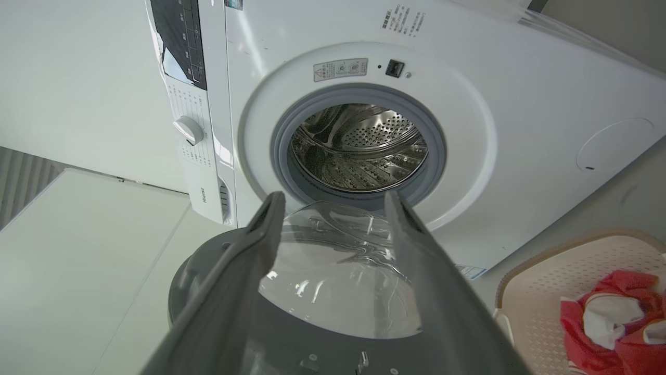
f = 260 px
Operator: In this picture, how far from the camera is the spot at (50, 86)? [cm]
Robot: 108.8
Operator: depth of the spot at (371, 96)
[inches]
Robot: 16.0
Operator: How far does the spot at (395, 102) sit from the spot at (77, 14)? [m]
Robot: 1.210
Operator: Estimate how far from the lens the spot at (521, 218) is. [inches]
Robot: 21.4
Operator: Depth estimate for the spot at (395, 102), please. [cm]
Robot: 41.0
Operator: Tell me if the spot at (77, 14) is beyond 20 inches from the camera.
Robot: yes
